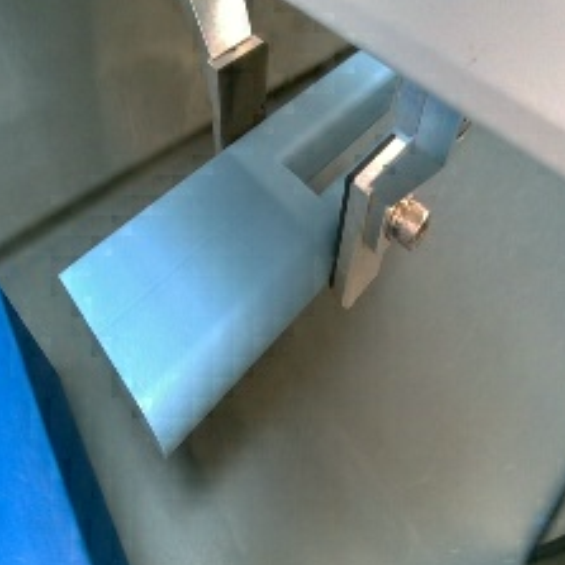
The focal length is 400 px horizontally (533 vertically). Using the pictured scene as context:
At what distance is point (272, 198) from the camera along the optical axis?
0.144 metres

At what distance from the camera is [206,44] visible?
13.8 cm

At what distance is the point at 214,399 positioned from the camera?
11.8 cm

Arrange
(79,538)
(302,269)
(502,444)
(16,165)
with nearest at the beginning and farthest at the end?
1. (79,538)
2. (302,269)
3. (502,444)
4. (16,165)

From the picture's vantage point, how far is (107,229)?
19.5 centimetres

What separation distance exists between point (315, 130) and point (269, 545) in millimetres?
122

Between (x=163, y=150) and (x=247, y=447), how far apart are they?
0.131 metres

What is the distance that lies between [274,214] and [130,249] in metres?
0.049

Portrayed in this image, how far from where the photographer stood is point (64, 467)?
3.93 inches

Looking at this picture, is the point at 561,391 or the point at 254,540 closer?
the point at 254,540

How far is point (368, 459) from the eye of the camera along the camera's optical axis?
15.0 centimetres

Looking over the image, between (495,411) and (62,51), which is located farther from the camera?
(62,51)

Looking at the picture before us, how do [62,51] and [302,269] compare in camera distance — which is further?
[62,51]

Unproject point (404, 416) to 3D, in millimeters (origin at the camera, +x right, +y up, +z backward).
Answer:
(49, -40, -160)

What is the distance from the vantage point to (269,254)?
13.1cm

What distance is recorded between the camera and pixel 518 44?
5.7 cm

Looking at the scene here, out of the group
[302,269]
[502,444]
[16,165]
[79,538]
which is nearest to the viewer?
[79,538]

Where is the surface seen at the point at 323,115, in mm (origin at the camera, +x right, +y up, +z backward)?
(17, 54, -172)

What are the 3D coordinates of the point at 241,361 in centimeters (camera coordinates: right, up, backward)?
(-1.3, -1.8, -12.2)

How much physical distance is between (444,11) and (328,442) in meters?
0.120

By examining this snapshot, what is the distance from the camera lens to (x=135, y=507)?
0.136 meters

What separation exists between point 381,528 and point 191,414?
0.251 feet

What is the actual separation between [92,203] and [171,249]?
0.323 ft
